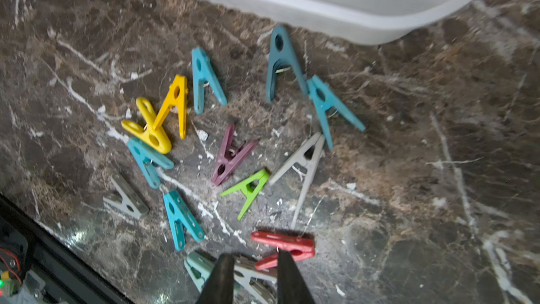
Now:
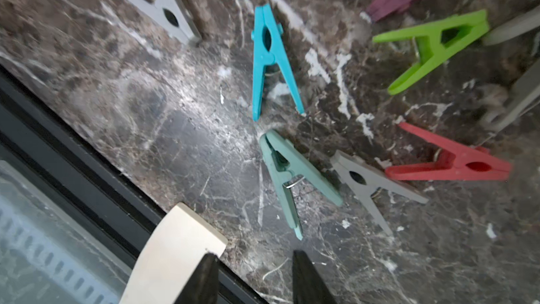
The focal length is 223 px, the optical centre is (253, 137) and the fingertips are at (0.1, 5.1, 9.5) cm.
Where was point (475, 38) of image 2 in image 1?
[263, 184]
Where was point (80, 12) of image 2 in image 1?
[95, 210]
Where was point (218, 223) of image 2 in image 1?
out of view
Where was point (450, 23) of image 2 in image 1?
[249, 180]
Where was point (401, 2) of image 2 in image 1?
[223, 177]
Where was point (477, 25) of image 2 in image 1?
[261, 178]
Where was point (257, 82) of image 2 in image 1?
[173, 230]
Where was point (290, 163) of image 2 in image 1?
[201, 273]
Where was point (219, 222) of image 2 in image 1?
out of view
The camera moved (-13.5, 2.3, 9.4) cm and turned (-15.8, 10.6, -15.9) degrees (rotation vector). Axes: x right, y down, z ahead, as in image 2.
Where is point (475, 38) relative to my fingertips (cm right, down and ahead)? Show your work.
Match in image 1: (263, 184)
Lens distortion: small
Without the rotation = (263, 184) rotated by (15.8, -10.6, 15.9) degrees = (217, 118)
Shift in x = 217 − 475 = -258 px
Pixels from centre = 217 − 253 = -36 px
Depth = (focal length × move right − pixels from centre × move ahead) ÷ shift = (223 × (-13.5) − (-36) × 9.4) ÷ (-258) = (-3010.5 − (-338.4)) ÷ (-258) = -2672.1 ÷ (-258) = 10.4 cm
Right of the camera ≈ 10.4 cm
Down from the camera ≈ -4.3 cm
From the fingertips = (right, down, depth) − fingertips = (10.4, -4.3, 10.4) − (0.1, 5.1, 9.5) = (10.3, -9.4, 0.9) cm
Between the fingers? no
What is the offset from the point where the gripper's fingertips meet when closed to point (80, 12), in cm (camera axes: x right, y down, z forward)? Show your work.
Match in image 1: (95, 210)
Lens distortion: small, but non-square pixels can throw off triangulation
Estimated depth ≈ 14.0 cm
Right of the camera ≈ -10.9 cm
Down from the camera ≈ -7.4 cm
From the fingertips = (right, down, depth) − fingertips = (-10.9, -7.4, 14.0) − (0.1, 5.1, 9.5) = (-11.0, -12.5, 4.5) cm
Between the fingers? no
